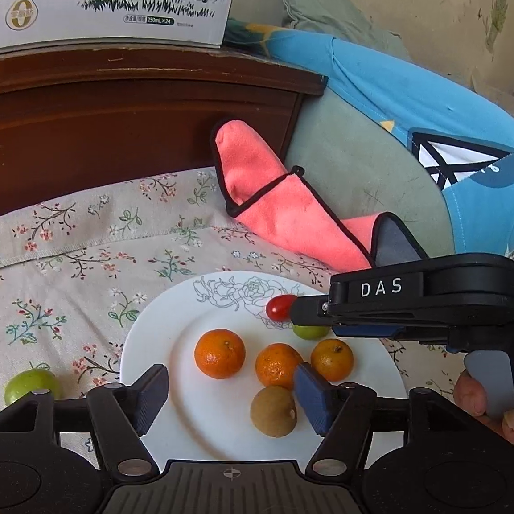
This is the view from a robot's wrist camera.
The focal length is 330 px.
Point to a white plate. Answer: (153, 339)
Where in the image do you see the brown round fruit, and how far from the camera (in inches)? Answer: (273, 411), 7 inches
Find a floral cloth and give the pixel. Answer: (9, 259)
